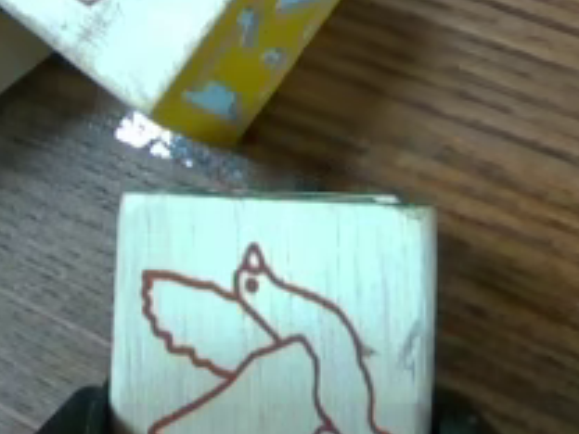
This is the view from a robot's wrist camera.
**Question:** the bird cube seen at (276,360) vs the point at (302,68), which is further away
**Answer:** point at (302,68)

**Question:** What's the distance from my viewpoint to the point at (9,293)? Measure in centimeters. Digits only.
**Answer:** 13.4

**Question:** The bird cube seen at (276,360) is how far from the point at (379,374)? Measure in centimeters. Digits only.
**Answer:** 0.9

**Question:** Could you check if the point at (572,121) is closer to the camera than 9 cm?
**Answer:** No

